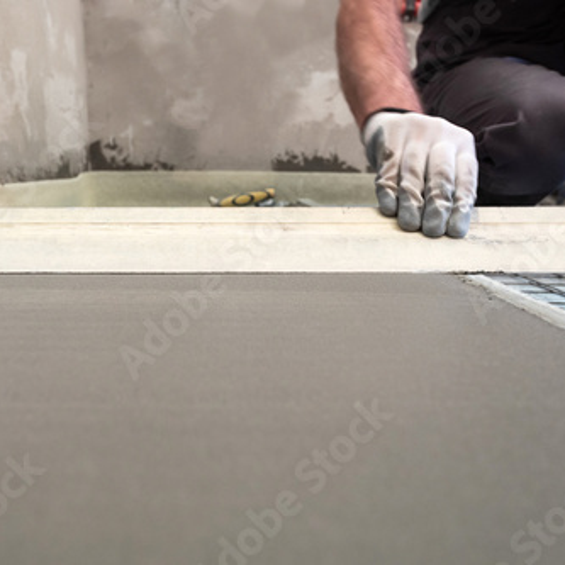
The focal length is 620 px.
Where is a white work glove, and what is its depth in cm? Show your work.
Location: (423, 172)
Edges: (384, 111), (464, 236)
Size in the image = sqrt((464 - 384)^2 + (236 - 111)^2) = 148 px
True size: about 16.0 cm
Depth = focal length * true size / size in the image = 620 * 16.0 / 148 = 67.0 cm
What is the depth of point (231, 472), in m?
0.328
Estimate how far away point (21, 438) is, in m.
0.347
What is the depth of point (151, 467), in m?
0.329
